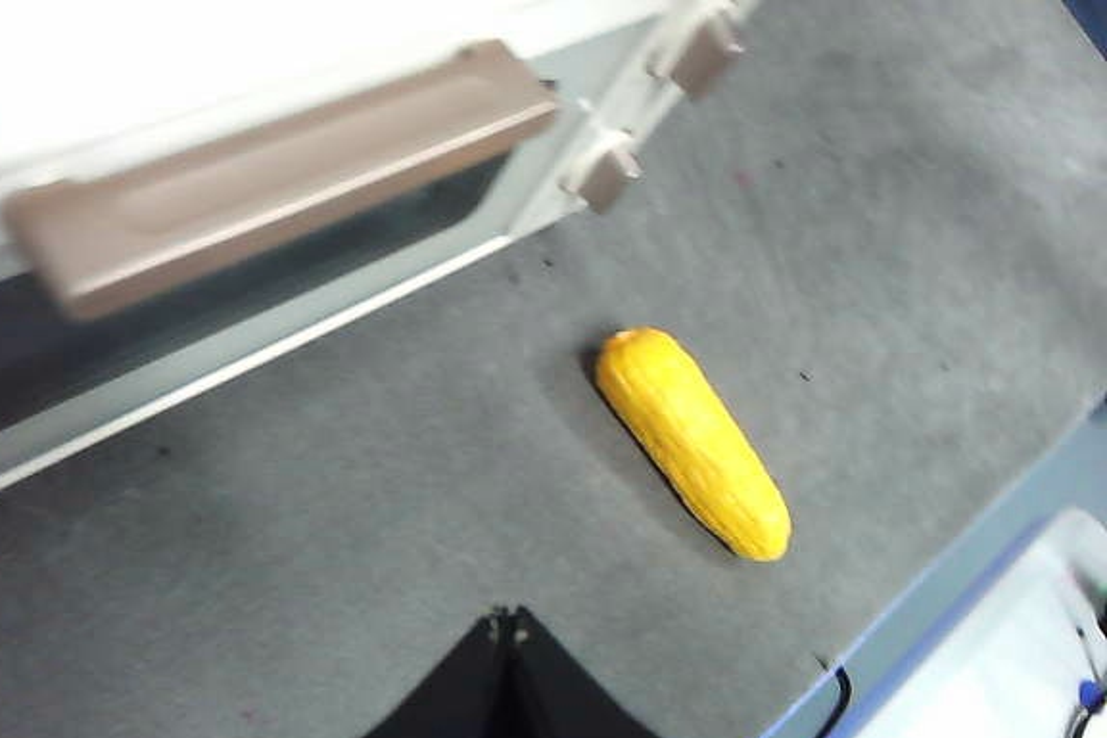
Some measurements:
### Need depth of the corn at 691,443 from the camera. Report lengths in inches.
16.4 in

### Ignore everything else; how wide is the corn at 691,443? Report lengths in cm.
4.3 cm

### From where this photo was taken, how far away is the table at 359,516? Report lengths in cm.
37.6 cm

